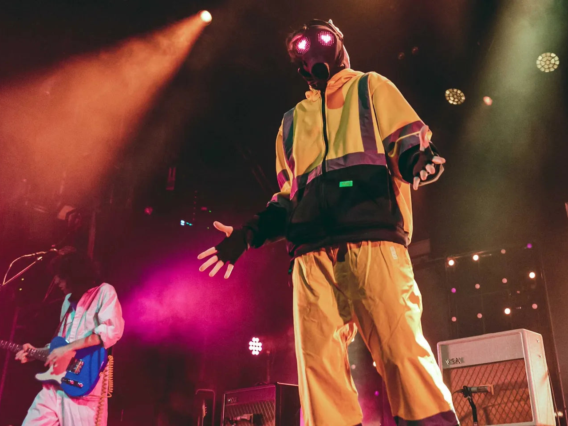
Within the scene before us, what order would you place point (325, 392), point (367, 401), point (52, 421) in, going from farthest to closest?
point (367, 401) > point (52, 421) > point (325, 392)

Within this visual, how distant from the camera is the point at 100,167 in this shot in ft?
21.1

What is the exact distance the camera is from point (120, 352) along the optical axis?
595 cm

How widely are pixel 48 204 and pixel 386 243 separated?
537cm

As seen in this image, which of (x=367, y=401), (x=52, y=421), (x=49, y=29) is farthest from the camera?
(x=367, y=401)

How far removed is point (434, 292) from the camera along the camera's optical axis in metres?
8.21

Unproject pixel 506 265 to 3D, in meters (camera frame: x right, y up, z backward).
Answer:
(3.11, -0.73, -7.52)

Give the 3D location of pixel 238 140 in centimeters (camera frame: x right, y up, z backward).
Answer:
(-63, 100, -731)

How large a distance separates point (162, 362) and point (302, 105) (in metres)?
4.85

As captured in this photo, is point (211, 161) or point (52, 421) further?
point (211, 161)

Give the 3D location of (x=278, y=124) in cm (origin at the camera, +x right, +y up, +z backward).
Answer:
(-7, 121, -729)

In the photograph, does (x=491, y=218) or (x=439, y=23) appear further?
(x=491, y=218)

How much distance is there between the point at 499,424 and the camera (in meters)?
3.89

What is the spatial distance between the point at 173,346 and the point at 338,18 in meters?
4.28

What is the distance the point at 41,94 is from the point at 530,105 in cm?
579

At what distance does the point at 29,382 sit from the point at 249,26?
4.55 metres

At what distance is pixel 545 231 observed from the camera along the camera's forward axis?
285 inches

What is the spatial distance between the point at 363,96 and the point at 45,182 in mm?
5173

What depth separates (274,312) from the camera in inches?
311

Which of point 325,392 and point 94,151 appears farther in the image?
point 94,151

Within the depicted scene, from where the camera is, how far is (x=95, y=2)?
18.2 ft

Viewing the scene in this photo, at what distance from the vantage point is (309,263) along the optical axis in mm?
1875

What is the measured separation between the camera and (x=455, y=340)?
4.39 metres
